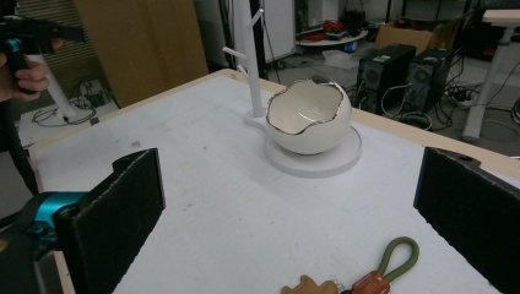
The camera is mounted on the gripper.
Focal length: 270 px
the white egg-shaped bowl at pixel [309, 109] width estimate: 13.0 cm
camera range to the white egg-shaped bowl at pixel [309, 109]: 46.3 cm
